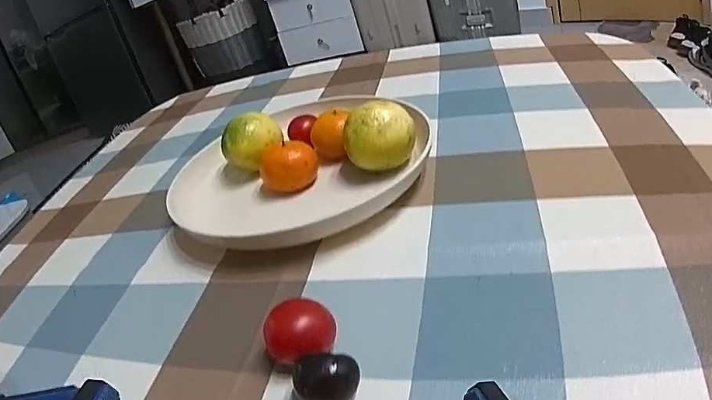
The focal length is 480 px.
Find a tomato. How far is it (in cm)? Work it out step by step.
Location: (297, 329)
Opposite edges: (264, 341), (332, 316)
Size in pixels = sqrt((332 - 264)^2 + (341 - 316)^2) = 72 px
Physical size ≈ 3.2 cm
Distance = focal length * physical size / size in pixels = 480 * 3.2 / 72 = 21.3 cm
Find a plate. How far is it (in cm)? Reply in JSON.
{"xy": [220, 203], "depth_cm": 36.2}
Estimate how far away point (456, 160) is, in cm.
31.9
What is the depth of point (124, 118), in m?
2.49
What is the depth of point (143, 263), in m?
0.34
